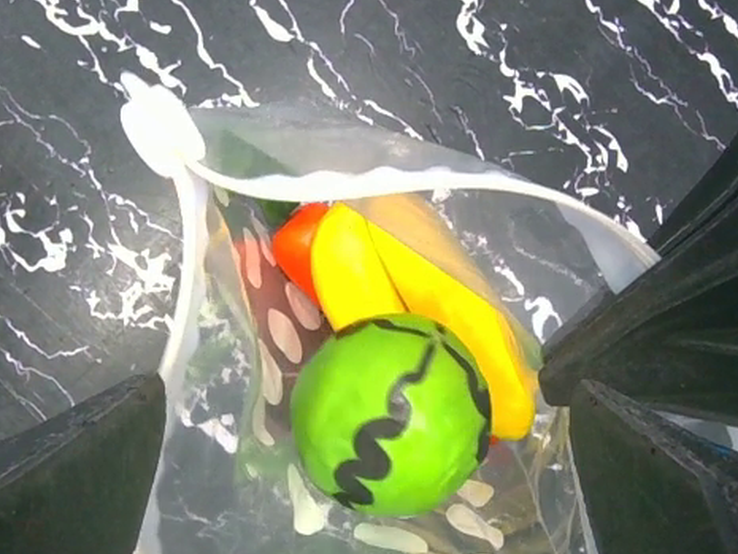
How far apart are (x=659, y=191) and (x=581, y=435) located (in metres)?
0.372

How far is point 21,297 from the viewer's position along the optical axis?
366 millimetres

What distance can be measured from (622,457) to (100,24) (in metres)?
0.376

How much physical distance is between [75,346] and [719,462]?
1.133 feet

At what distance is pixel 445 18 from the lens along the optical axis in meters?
0.439

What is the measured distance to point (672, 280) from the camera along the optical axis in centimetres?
13.6

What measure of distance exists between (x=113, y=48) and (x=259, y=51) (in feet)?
0.266

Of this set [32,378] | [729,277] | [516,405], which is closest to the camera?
[729,277]

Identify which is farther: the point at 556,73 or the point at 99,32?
the point at 556,73

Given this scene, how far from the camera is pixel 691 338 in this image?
0.142 meters

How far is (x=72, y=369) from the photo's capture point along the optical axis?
14.50 inches

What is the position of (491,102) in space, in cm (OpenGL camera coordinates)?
(7.8, 11.1, -44.2)

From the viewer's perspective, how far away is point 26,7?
381mm

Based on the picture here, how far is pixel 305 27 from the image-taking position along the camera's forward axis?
1.368 feet

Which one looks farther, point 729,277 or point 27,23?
point 27,23

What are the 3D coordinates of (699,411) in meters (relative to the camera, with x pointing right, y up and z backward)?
(0.075, -0.031, -0.152)

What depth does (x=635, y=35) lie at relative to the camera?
472 mm

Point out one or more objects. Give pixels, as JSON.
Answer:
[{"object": "green ball", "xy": [389, 416]}, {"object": "yellow banana", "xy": [429, 297]}]
